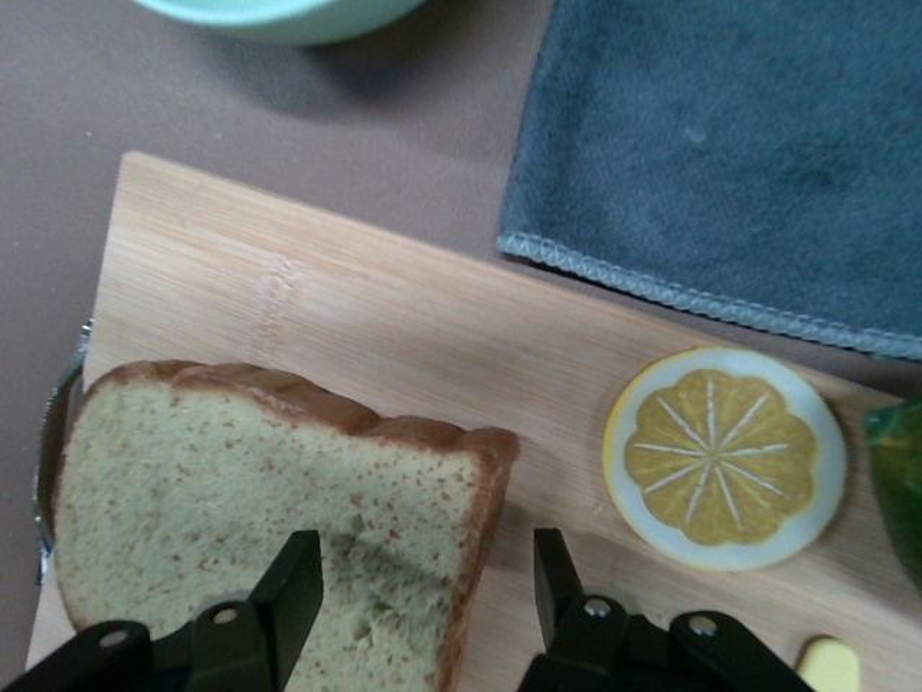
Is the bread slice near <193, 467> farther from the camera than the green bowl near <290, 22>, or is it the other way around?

bread slice

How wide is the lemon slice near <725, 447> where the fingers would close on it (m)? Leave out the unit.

0.059

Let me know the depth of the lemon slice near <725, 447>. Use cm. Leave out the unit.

14.2

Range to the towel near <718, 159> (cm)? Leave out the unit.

14.6

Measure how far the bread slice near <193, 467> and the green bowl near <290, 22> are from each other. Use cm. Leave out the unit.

12.7

